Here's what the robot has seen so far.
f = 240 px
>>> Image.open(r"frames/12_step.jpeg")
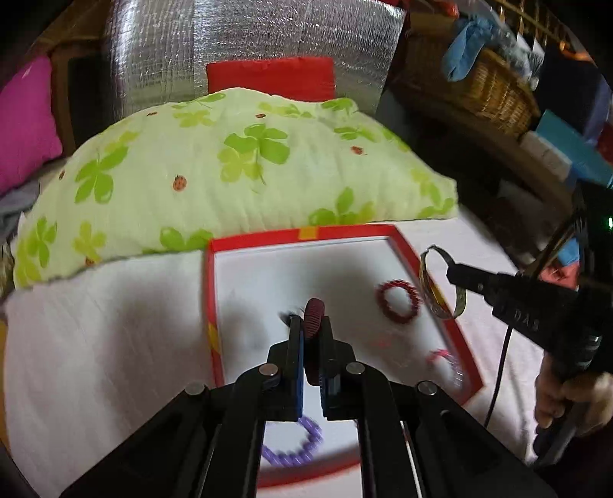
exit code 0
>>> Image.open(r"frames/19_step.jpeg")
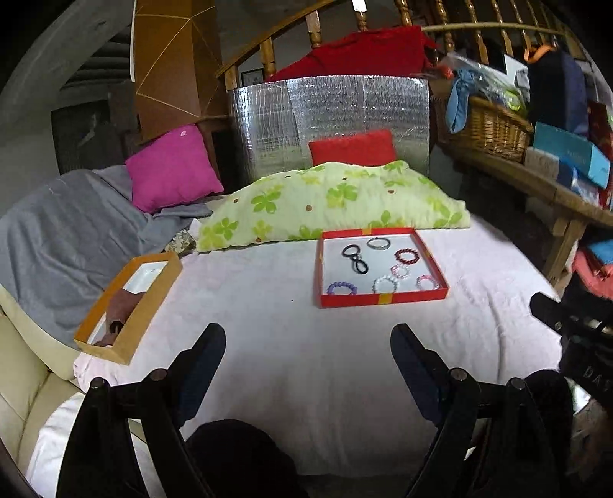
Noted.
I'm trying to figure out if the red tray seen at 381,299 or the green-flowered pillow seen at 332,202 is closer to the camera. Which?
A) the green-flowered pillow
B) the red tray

B)

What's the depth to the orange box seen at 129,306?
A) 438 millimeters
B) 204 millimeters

A)

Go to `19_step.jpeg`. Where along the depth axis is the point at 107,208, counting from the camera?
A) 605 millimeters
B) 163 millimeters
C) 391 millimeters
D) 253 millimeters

A)

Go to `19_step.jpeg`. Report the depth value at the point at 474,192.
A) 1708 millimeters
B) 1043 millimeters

B)

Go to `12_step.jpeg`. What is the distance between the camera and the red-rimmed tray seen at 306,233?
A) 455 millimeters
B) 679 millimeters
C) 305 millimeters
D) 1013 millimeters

C)

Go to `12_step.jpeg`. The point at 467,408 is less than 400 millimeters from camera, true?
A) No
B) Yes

B)

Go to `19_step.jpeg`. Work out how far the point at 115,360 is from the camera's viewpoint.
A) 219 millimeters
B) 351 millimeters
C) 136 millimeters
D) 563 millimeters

B)

